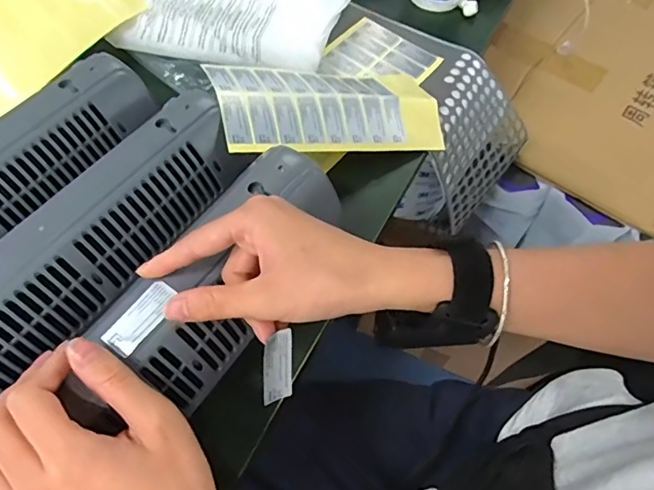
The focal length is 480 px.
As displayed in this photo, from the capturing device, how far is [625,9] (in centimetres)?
72.0

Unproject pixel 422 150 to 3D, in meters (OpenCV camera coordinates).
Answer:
(0.087, -0.087, 0.444)

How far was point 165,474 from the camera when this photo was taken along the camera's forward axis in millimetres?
236

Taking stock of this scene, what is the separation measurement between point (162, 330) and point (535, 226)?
0.48 m

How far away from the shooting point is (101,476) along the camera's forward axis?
0.724ft

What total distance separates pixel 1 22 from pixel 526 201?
0.55 metres

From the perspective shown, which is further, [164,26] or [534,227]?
[534,227]

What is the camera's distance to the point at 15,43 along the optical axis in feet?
1.42

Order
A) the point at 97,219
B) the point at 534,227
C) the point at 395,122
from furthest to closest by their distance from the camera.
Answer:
the point at 534,227, the point at 395,122, the point at 97,219

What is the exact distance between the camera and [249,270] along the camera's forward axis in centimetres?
28.0

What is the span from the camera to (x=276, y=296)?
0.25 m

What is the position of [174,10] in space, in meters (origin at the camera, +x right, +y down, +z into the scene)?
(-0.151, -0.233, 0.481)

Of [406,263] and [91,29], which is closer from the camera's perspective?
[406,263]

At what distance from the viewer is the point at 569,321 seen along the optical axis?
10.35 inches

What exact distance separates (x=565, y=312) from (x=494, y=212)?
0.35 m

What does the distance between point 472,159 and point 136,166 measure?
12.84 inches

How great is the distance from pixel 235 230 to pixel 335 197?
108 mm

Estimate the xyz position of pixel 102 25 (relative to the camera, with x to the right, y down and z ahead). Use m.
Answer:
(-0.218, -0.214, 0.471)

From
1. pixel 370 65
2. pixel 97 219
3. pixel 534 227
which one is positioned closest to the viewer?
pixel 97 219

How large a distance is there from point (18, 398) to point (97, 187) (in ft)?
0.48

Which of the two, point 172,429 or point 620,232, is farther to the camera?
point 620,232

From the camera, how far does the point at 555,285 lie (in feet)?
0.85

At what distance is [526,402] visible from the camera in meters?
0.48
